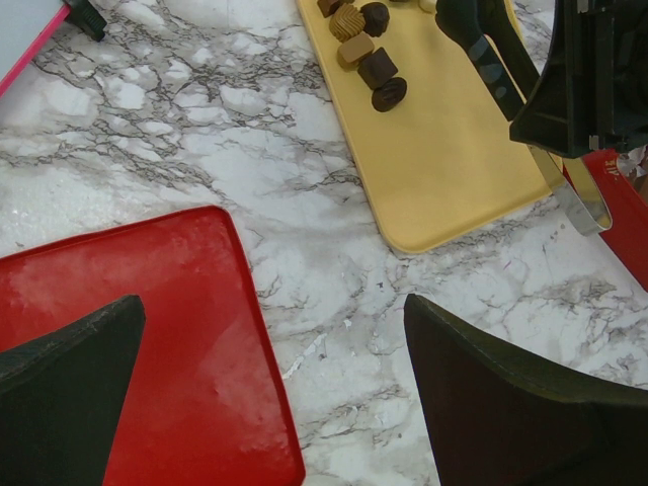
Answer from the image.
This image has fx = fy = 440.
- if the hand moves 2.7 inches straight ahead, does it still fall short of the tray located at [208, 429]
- No
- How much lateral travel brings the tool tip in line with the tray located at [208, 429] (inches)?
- 2.4 inches to the left
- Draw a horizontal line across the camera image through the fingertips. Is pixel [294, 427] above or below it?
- Below
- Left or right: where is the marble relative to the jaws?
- Left
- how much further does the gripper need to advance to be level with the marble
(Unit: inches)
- 8.8 inches
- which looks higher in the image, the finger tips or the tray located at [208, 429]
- The finger tips
